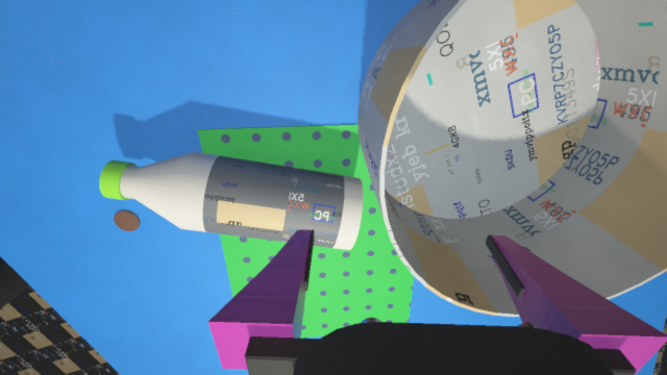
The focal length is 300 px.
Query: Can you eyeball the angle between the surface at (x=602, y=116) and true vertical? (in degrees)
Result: 2°
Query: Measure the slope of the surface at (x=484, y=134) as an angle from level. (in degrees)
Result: 0°
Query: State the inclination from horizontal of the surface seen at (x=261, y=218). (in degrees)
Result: 4°
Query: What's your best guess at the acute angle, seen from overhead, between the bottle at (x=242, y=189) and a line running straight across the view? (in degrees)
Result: 11°
